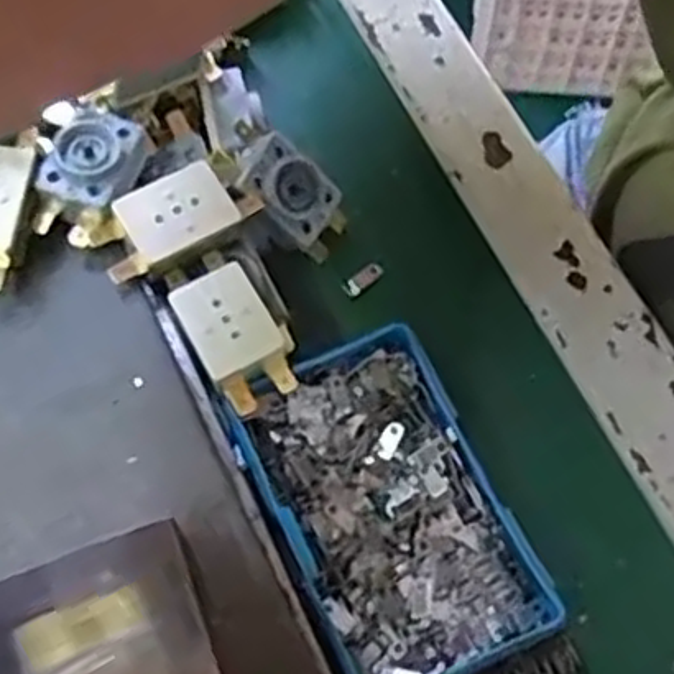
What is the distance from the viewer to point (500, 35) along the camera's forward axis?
1176 mm

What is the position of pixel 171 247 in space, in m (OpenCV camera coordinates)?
(-0.057, -0.031, 0.348)

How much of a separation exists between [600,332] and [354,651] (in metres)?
0.15

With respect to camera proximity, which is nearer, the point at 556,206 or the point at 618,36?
the point at 556,206

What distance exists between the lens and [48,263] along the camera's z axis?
1.156 feet

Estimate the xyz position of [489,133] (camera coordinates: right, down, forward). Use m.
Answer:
(0.062, -0.083, 0.412)

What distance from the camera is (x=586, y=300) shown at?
1.255ft

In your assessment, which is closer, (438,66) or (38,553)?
(38,553)

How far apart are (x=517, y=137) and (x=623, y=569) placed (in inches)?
6.92

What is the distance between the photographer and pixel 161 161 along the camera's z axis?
38.2cm

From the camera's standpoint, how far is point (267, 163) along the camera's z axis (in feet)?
1.21

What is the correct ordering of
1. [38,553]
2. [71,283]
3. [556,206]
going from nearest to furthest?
1. [38,553]
2. [71,283]
3. [556,206]

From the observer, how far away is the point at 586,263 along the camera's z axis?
1.274 feet

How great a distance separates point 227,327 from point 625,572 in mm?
160

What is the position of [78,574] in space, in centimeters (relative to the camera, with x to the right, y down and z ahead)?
(-7.4, 6.8, 29.0)

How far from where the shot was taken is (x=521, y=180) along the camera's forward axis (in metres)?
0.41

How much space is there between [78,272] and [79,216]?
20 mm

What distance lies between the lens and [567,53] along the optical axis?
1190 millimetres

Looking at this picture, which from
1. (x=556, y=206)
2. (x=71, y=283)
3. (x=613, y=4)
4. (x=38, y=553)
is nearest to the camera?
(x=38, y=553)

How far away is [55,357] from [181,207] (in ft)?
0.22

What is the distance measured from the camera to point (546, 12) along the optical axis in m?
1.14

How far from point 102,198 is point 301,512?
128 millimetres
